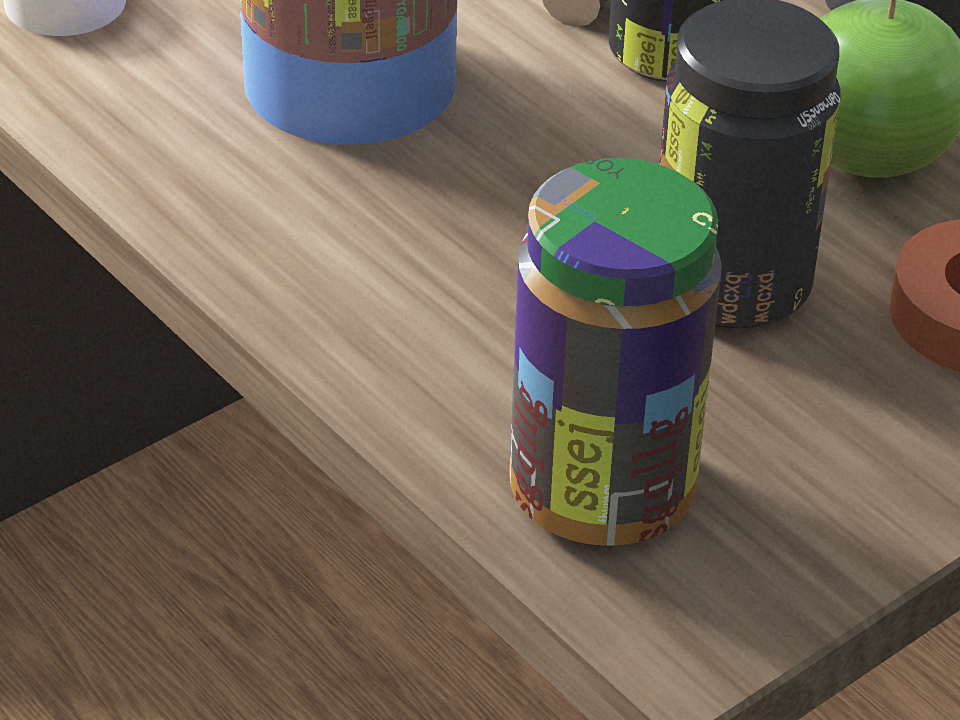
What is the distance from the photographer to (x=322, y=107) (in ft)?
3.203

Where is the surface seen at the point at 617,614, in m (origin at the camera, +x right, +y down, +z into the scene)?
(0.045, 0.083, 0.803)

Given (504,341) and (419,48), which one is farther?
(419,48)

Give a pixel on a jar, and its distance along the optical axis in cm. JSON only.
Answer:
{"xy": [756, 145], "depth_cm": 84.5}

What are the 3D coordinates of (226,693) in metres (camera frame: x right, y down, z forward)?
(-0.198, 0.260, 1.912)

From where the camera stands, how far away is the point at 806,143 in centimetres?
85.1

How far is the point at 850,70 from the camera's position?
36.85 inches

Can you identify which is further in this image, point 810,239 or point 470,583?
point 810,239

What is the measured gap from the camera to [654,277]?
74.4cm

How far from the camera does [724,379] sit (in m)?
0.889

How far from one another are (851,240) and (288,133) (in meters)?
0.230

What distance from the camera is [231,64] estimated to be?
3.369ft

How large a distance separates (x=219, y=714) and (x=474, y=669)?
0.203 metres

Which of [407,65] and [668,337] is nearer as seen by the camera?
[668,337]

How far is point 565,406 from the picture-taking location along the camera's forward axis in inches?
30.75

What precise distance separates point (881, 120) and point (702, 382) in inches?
7.60

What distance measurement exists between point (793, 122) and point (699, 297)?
112 millimetres

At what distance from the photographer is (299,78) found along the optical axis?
97.0 centimetres
